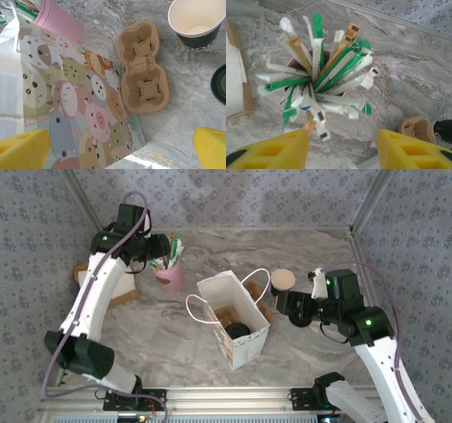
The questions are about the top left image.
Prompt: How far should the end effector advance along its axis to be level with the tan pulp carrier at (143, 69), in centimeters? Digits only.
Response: 23.4

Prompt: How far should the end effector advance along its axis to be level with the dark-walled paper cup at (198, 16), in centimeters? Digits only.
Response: 24.6

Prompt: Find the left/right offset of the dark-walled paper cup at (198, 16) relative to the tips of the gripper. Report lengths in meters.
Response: 0.157 right

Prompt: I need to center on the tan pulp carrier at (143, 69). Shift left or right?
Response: right

